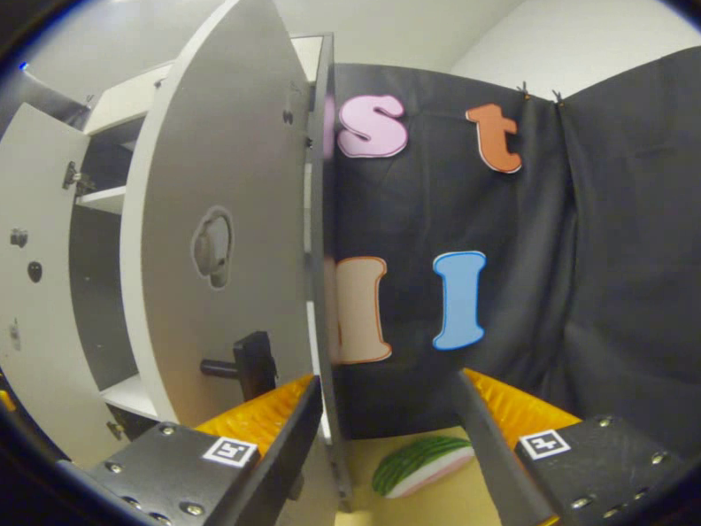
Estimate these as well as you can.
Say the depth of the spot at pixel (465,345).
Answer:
29.3 in.
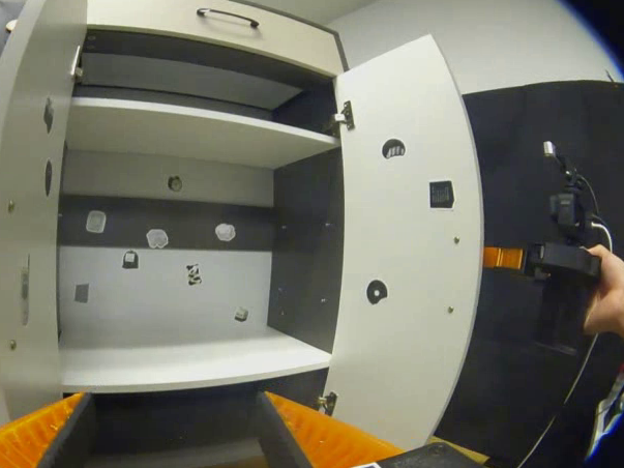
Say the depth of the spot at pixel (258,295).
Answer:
30.0 in.
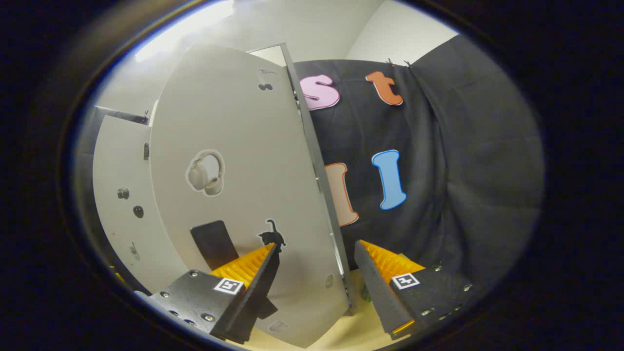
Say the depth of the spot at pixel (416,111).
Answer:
26.9 in.
